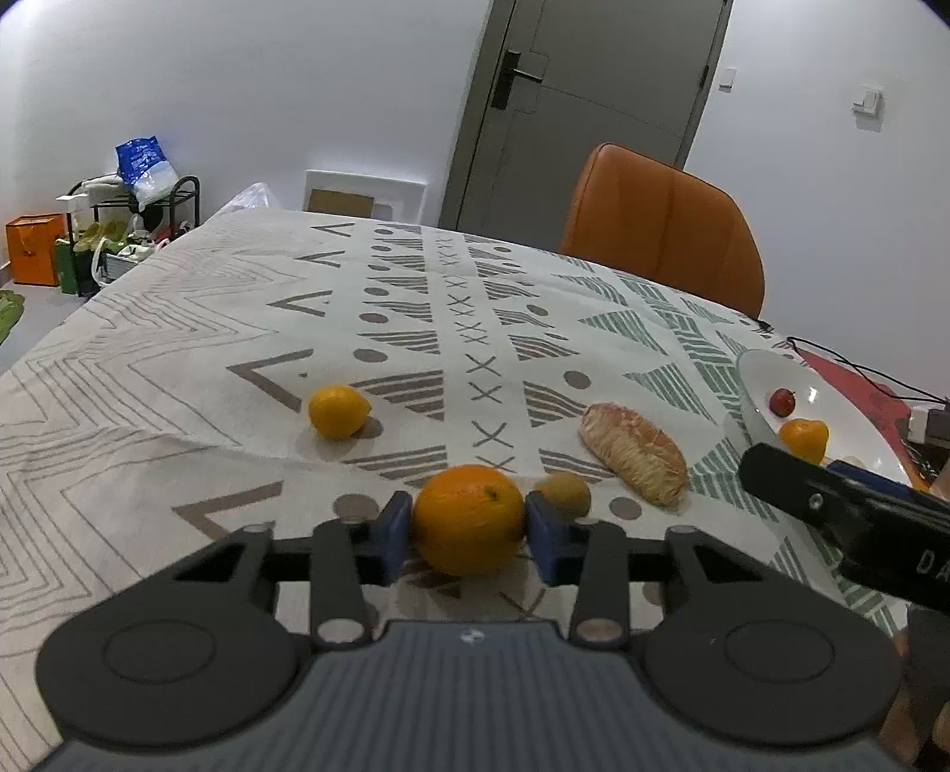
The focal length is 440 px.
Which half of the photo should I crop off to keep the peeled pomelo segment, right or left?
Left
Is a left pan the correct fix for the peeled pomelo segment being off-centre?
No
Towing the peeled pomelo segment and the large orange at (x=468, y=518) away from the lens together, is the large orange at (x=468, y=518) the trailing one?
Yes
